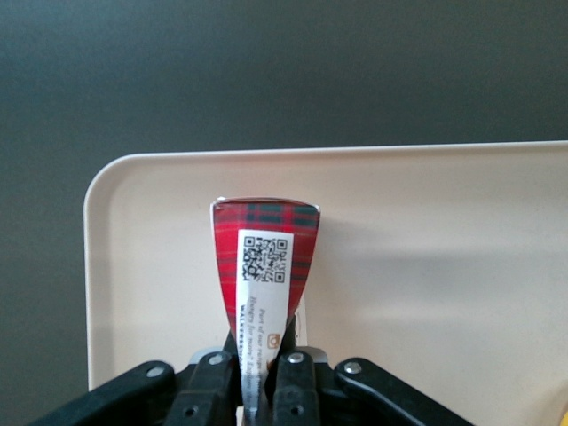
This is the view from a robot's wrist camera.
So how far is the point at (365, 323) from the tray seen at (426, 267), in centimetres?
~6 cm

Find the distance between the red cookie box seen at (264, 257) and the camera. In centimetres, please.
~12 cm

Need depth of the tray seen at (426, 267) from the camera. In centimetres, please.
~23 cm

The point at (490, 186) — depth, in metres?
~0.24 m

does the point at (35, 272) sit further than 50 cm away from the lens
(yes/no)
no

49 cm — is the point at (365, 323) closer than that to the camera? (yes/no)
yes

